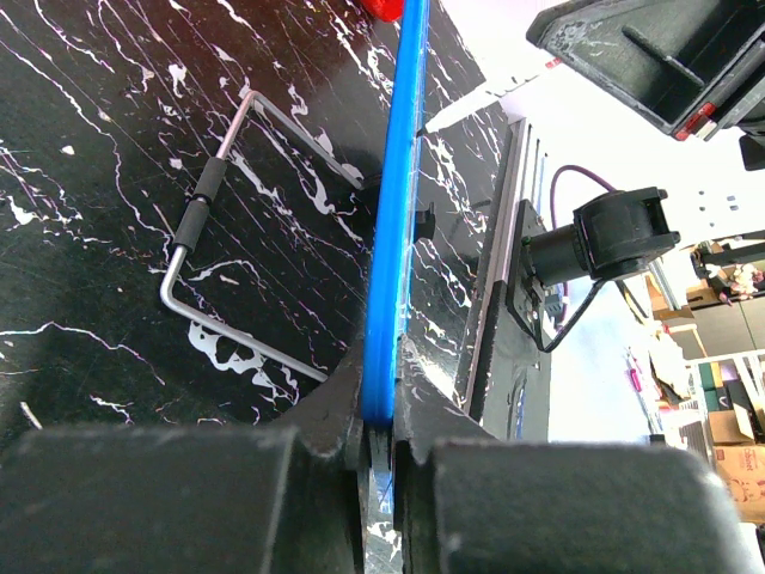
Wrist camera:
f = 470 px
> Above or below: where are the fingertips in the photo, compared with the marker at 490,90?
below
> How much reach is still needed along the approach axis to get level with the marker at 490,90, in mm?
roughly 137 mm
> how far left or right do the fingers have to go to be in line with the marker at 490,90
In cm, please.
5.2 cm to the right
